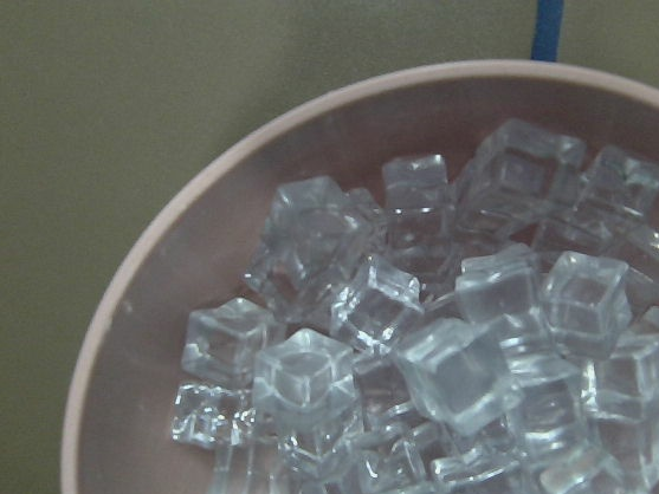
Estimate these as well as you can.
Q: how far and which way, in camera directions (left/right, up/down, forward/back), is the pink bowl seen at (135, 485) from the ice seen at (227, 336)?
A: 2.2 cm left / 4.0 cm down / 1.3 cm back
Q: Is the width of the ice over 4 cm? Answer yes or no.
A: no
